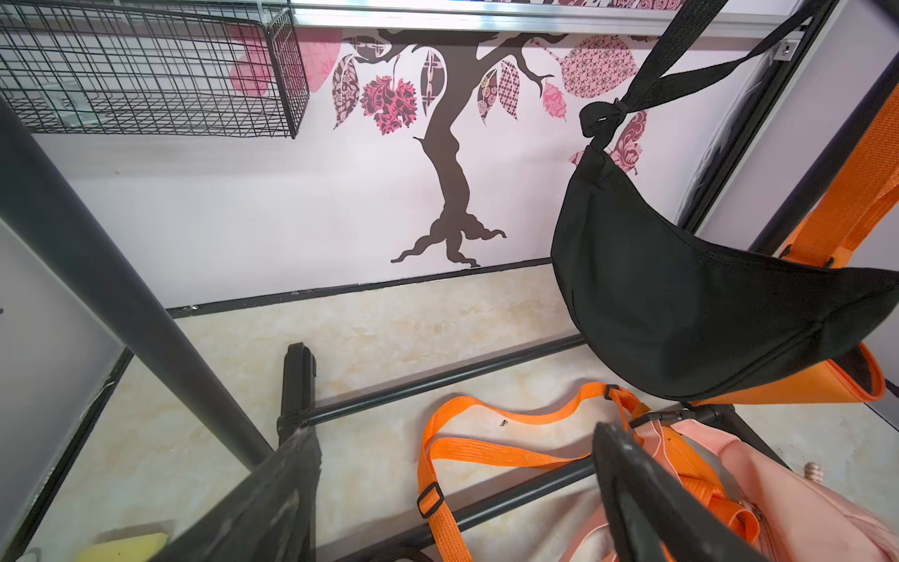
Suppose the image is mirrored across its horizontal midline. Is the yellow sponge at [145, 543] then left or right of centre?
left
If you crop this photo from the bottom edge upward, is the orange strap at [447, 447] the last of the two to be cut away, compared with the yellow sponge at [145, 543]?
yes
If sunlight bounced off a mirror at the orange strap at [447, 447] and landed on the yellow sponge at [145, 543], which way in the frame would the reflected light travel, right or left?
left
